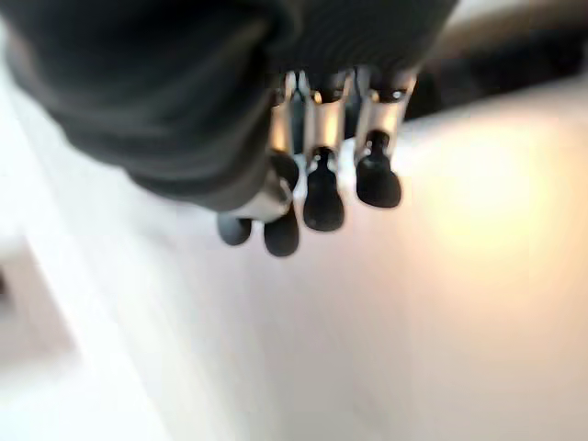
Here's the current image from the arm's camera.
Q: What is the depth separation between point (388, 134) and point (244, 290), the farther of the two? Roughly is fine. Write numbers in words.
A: Seventy-two millimetres
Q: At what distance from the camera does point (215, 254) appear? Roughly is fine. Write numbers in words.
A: One hundred eighty millimetres
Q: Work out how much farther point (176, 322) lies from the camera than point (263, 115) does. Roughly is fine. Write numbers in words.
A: One hundred seventeen millimetres
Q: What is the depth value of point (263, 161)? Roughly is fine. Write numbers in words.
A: Seventy-five millimetres
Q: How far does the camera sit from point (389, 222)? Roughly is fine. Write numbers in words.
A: One hundred eighty-six millimetres
